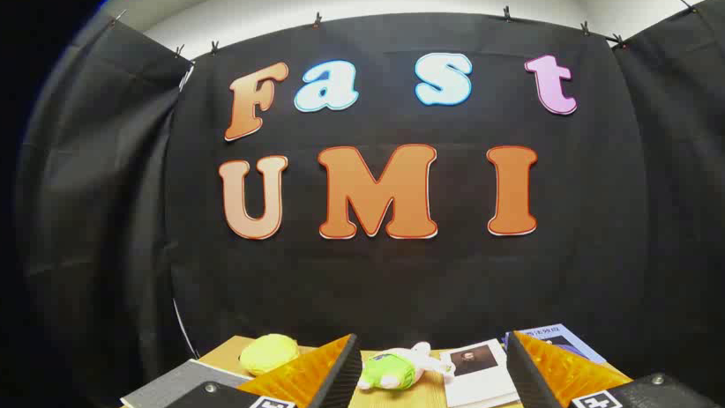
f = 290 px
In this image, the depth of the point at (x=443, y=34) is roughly 856 millimeters.
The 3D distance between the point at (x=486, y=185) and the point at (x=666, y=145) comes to 701 millimeters.
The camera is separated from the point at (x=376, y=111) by 882 millimeters.
